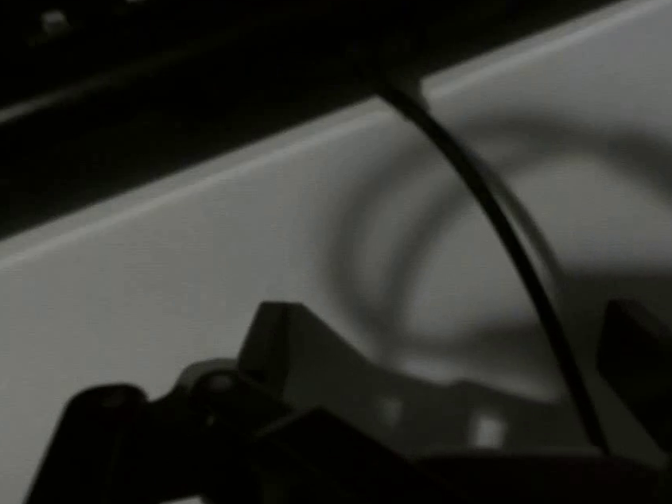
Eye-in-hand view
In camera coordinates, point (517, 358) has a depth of 159 millimeters.
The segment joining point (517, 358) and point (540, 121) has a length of 63 millimeters.
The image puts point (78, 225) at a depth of 145 millimeters.
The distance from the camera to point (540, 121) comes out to 151 millimeters.
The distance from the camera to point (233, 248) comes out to 148 millimeters.
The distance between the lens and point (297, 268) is 150 millimeters.
